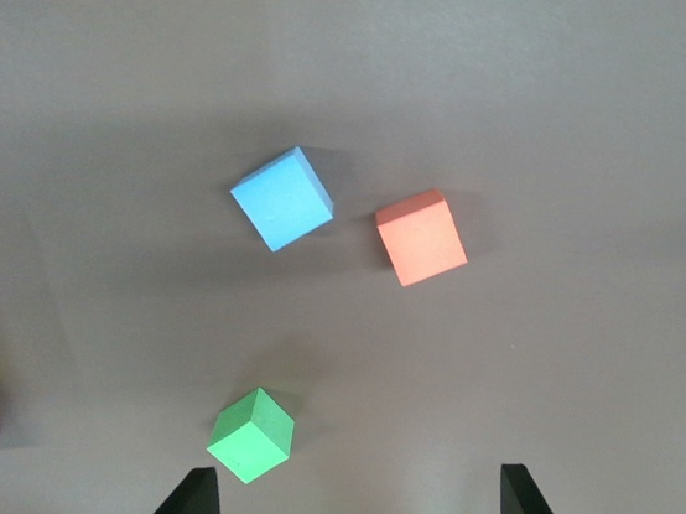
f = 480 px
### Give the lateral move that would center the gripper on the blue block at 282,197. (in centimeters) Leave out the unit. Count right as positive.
-7.5

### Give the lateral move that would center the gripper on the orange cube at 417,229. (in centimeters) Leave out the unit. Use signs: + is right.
3.6

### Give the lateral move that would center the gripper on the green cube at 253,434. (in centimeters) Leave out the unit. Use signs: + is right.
-12.7

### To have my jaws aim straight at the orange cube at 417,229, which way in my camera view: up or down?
up

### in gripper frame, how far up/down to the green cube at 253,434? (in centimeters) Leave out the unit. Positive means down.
11.4

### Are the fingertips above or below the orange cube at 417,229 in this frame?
Below

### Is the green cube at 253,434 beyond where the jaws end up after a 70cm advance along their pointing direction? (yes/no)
No

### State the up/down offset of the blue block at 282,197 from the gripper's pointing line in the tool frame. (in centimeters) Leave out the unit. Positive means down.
-11.6

